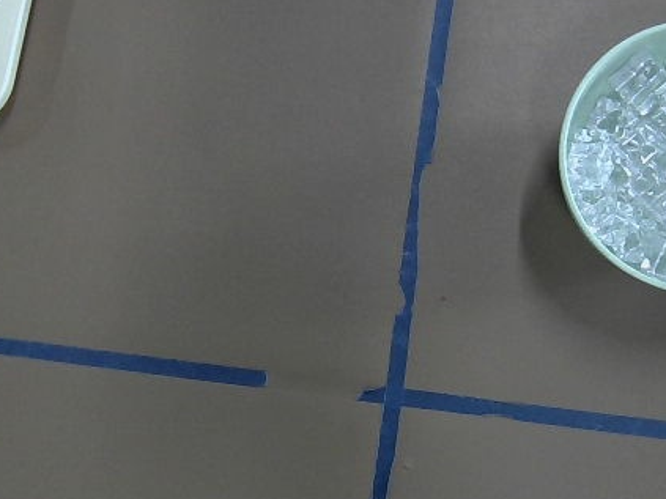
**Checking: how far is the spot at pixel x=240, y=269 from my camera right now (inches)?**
Roughly 16.5 inches

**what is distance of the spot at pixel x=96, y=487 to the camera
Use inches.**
Roughly 16.3 inches

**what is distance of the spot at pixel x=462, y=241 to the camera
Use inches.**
Roughly 16.0 inches

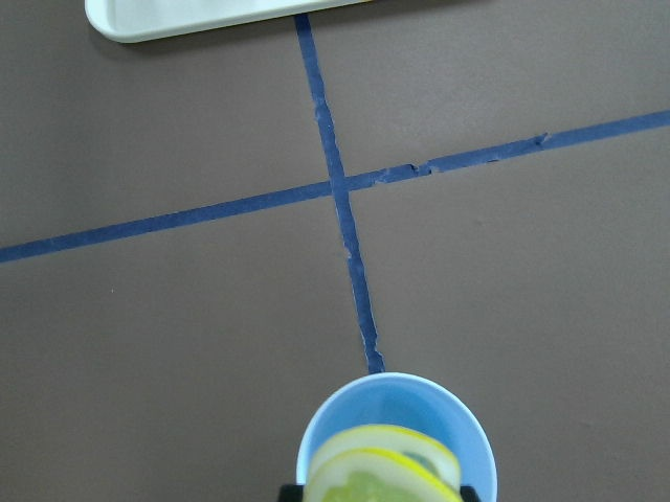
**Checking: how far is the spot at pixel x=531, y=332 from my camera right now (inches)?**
Roughly 11.0 inches

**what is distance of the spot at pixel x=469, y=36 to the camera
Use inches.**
Roughly 12.9 inches

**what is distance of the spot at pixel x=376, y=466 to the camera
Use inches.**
Roughly 5.4 inches

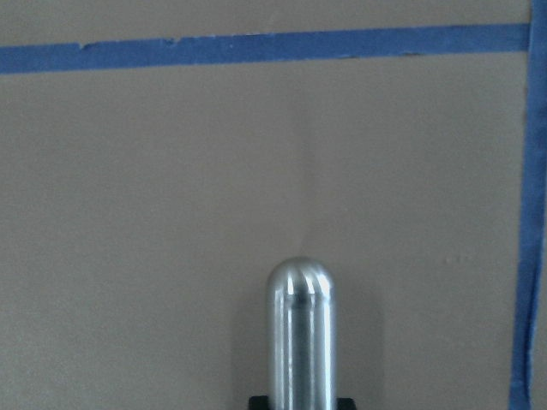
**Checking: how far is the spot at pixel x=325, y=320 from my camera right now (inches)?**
Roughly 6.1 inches

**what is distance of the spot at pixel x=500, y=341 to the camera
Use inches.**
Roughly 6.4 inches

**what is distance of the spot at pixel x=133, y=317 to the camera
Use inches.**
Roughly 6.4 inches

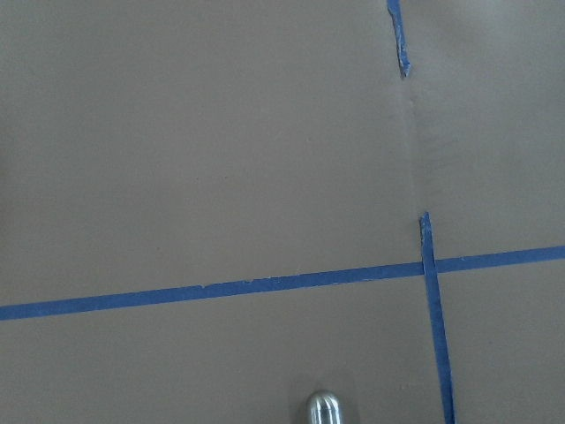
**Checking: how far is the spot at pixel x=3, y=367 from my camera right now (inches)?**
Roughly 11.1 inches

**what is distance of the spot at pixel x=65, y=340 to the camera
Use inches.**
Roughly 11.3 inches

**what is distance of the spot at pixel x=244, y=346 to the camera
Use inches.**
Roughly 11.5 inches

